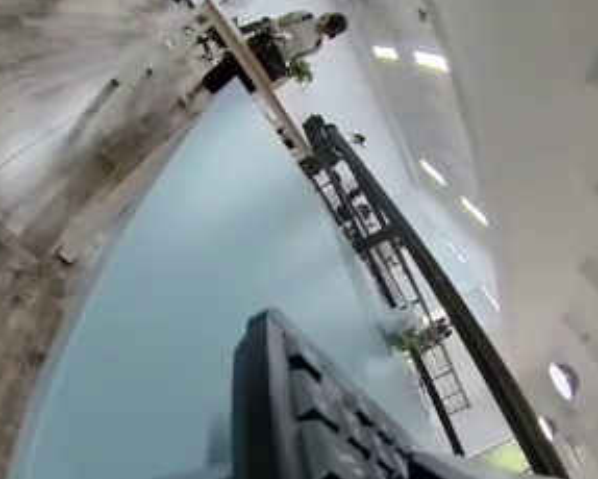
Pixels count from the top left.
Query: The spot at pixel (257, 165) is how far from the camera? [m]
Result: 0.46 meters.
Query: what is distance of the spot at pixel (92, 144) to the camera
[m]
Result: 1.32 meters.
Query: Nearer to camera: the spot at pixel (582, 138), or the spot at pixel (546, 275)?
Result: The spot at pixel (582, 138).
